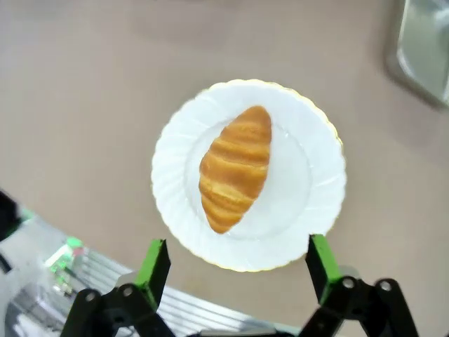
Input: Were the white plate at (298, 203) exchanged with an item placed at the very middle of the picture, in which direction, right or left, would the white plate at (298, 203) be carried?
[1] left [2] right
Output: 1
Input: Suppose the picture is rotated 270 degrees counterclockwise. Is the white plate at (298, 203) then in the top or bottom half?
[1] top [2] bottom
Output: 2
